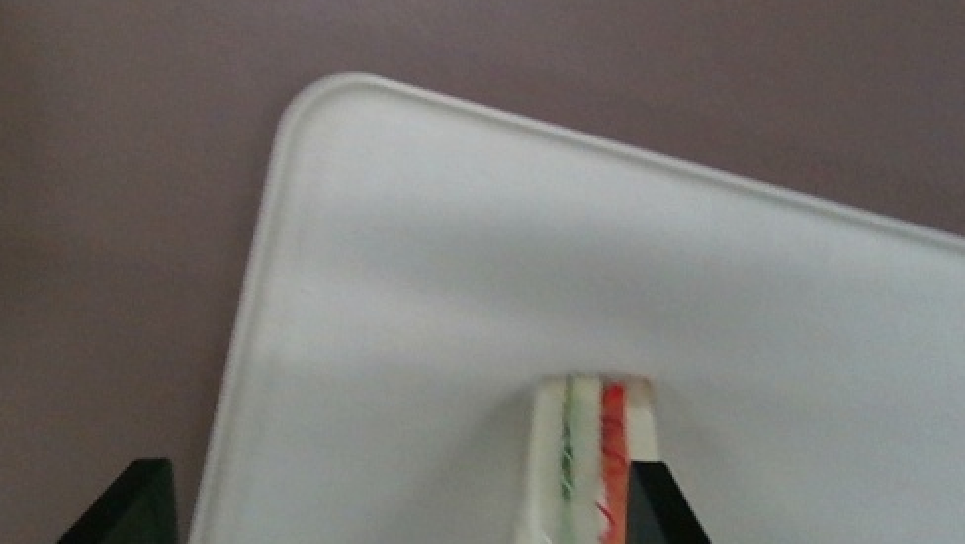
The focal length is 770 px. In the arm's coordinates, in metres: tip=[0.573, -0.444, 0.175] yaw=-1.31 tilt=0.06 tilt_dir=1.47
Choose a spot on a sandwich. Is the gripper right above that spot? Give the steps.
Sandwich: at (584, 517)
Spot straight below the gripper: (457, 291)
Error right in the image ~ 0.049 m
Error up in the image ~ -0.072 m
Image right, in the arm's axes = (cos(yaw), sin(yaw)) = (cos(-1.31), sin(-1.31)) = (0.258, -0.966)
Image up, in the arm's axes = (-sin(yaw), cos(yaw)) = (0.966, 0.258)
Move = error right * image right + error up * image up = 0.049 * (0.258, -0.966) + (-0.072) * (0.966, 0.258) = (-0.057, -0.066) m
Target = tip + move = (0.573, -0.444) + (-0.057, -0.066) = (0.516, -0.510) m
Length of the move = sqrt((-0.057)**2 + (-0.066)**2) = 0.087 m
Lined up (within 0.02 m)? 0.087 >= 0.02, so no
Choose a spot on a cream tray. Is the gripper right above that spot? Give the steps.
Cream tray: at (418, 273)
Spot straight below the gripper: (457, 291)
Error right in the image ~ -0.017 m
Error up in the image ~ 0.008 m
Image right, in the arm's axes = (cos(yaw), sin(yaw)) = (cos(-1.31), sin(-1.31)) = (0.258, -0.966)
Image up, in the arm's axes = (-sin(yaw), cos(yaw)) = (0.966, 0.258)
Move = error right * image right + error up * image up = -0.017 * (0.258, -0.966) + 0.008 * (0.966, 0.258) = (0.003, 0.018) m
Target = tip + move = (0.573, -0.444) + (0.003, 0.018) = (0.576, -0.426) m
Length of the move = sqrt(0.003**2 + 0.018**2) = 0.018 m
Lined up (within 0.02 m)? 0.018 < 0.02, so yes
